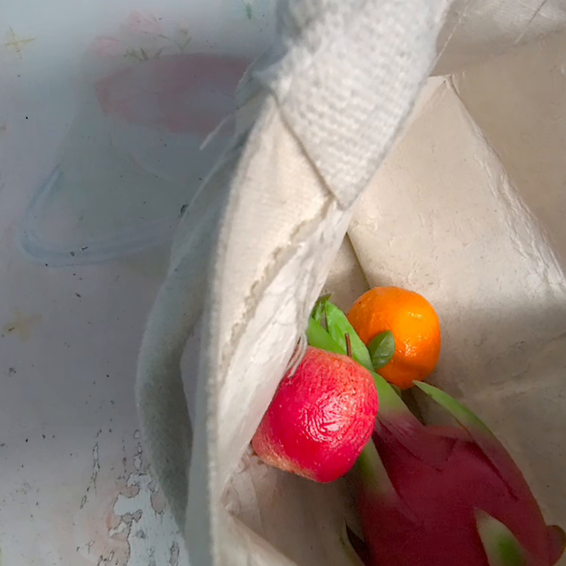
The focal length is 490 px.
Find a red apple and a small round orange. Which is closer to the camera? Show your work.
Red apple: at (313, 433), depth ≈ 18.6 cm
Small round orange: at (391, 309), depth ≈ 25.6 cm
Depths: 18.6 < 25.6
Answer: red apple
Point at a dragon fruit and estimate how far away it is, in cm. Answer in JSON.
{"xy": [459, 545], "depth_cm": 20.7}
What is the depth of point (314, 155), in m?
0.085
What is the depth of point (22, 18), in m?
0.385
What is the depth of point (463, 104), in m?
0.256
